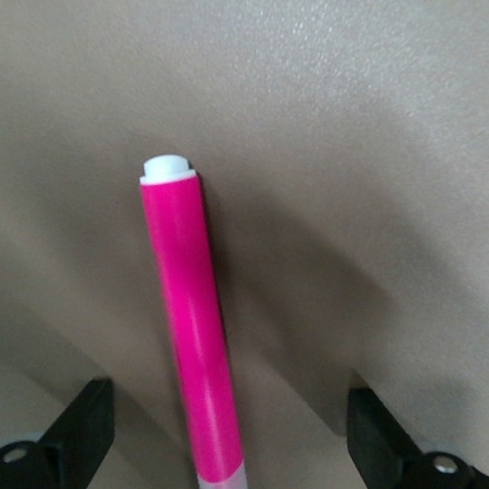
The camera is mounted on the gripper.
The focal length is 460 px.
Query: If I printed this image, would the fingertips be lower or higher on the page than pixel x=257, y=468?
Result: Higher.
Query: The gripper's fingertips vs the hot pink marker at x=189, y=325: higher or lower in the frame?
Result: Lower.
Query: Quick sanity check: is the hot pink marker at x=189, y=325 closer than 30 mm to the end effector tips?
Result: Nope.
